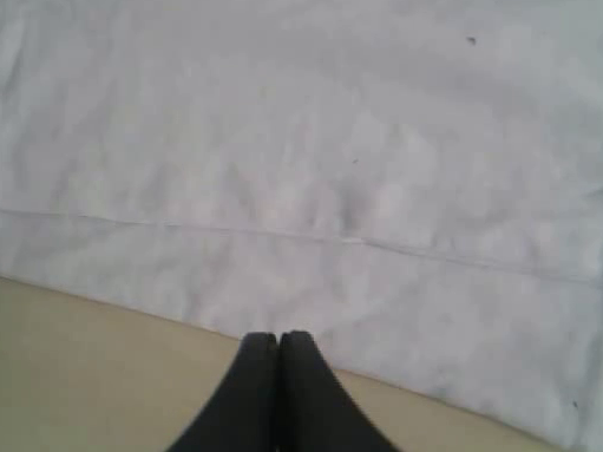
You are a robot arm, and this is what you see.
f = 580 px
Q1. How far does the hem seen at (264,282) lie from the point of view of this shot?
A1. About 22.9 centimeters.

Q2. If I'm looking through this camera, how far away is pixel (215,354)?
A2. About 22.8 centimeters.

Q3. Estimate depth: pixel (426,215).
A3. About 22.6 centimeters.

Q4. Find the real distance, not the image one, between pixel (452,43) and pixel (146,56).
A4. About 12.3 centimeters.

Q5. distance camera pixel (220,319)
A5. About 22.9 centimeters.

Q6. Quick one: depth of pixel (244,97)?
A6. About 23.4 centimeters.

